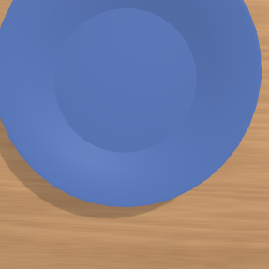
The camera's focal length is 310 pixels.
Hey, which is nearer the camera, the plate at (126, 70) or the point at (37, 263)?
plate at (126, 70)
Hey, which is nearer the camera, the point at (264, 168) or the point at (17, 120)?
point at (17, 120)
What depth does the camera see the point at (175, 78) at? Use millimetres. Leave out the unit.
264
